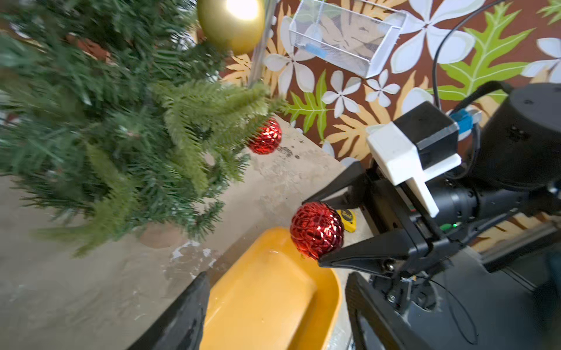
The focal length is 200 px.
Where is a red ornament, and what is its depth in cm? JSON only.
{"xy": [316, 227], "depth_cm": 19.0}
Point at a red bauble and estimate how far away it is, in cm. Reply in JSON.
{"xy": [263, 143], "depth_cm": 27.8}
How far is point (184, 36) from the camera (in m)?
0.176
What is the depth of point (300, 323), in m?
0.333
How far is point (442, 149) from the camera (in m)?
0.125
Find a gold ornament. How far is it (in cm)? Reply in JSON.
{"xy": [230, 19], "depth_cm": 15.6}
